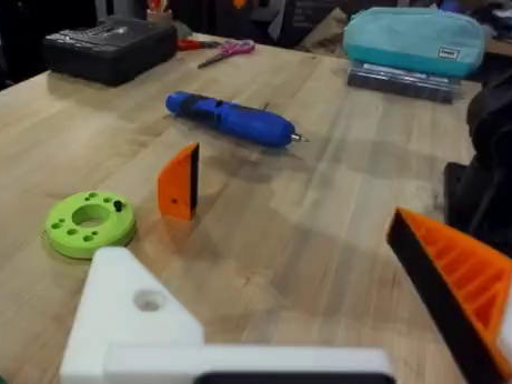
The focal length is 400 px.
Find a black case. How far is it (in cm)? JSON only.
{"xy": [111, 47], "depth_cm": 71.7}
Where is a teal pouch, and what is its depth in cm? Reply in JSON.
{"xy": [411, 40], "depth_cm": 71.7}
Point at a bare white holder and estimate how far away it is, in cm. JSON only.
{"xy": [138, 322], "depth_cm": 12.1}
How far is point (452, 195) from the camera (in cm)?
46.4
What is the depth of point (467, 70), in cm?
70.0
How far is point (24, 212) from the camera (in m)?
0.441
